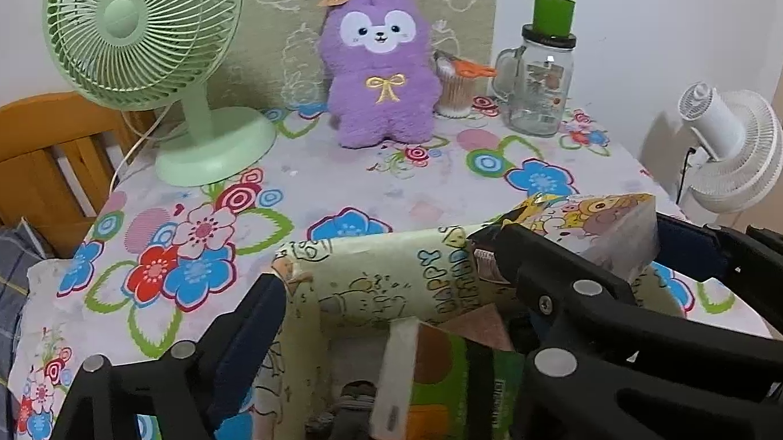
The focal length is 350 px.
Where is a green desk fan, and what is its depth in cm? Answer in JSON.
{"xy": [143, 12], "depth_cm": 20.1}
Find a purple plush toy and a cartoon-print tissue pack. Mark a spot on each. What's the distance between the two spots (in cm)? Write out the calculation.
Purple plush toy: pixel (380, 71), depth ≈ 38.4 cm
Cartoon-print tissue pack: pixel (590, 225), depth ≈ 10.6 cm
Offset in the image plane ≈ 16.9 cm
Depth offset = 38.4 - 10.6 = 27.8 cm
Distance = √(offset in the image plane² + depth offset²) = √(16.9² + 27.8²) = 32.5 cm
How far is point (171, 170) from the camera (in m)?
0.354
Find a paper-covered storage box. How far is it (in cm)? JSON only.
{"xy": [380, 275], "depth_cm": 17.4}
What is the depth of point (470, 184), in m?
0.365
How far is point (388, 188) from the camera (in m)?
0.358
